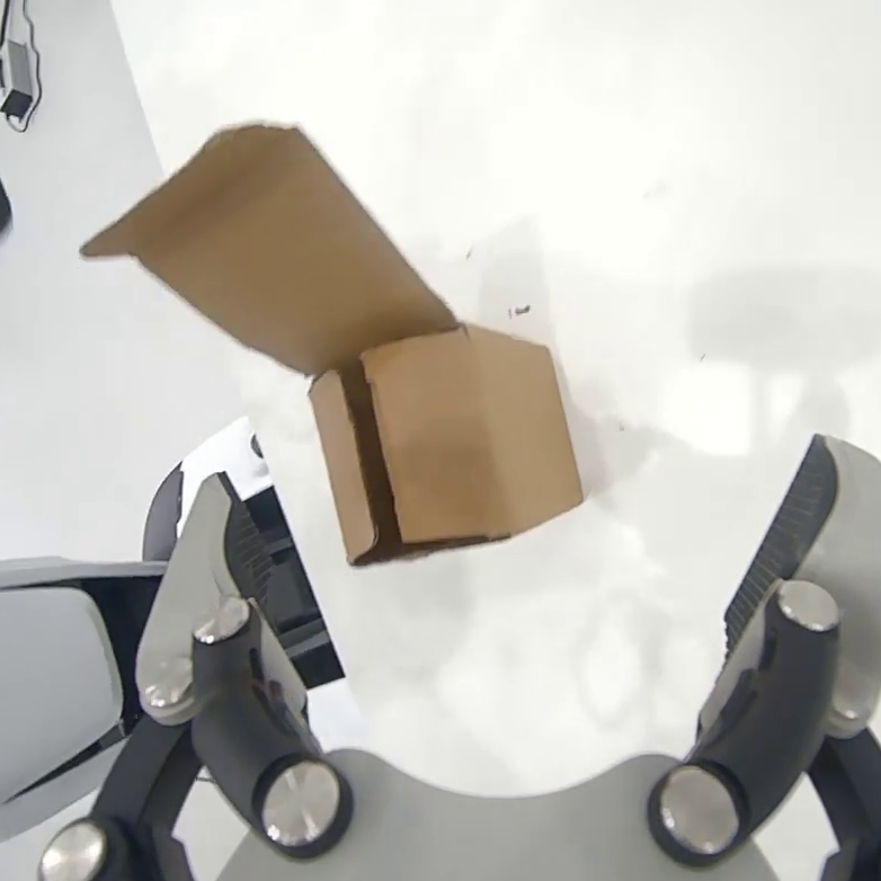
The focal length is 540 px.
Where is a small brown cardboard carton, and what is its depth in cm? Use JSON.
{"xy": [437, 418], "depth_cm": 19.0}
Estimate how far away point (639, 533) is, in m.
0.24
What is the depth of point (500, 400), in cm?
20.0
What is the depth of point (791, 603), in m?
0.07
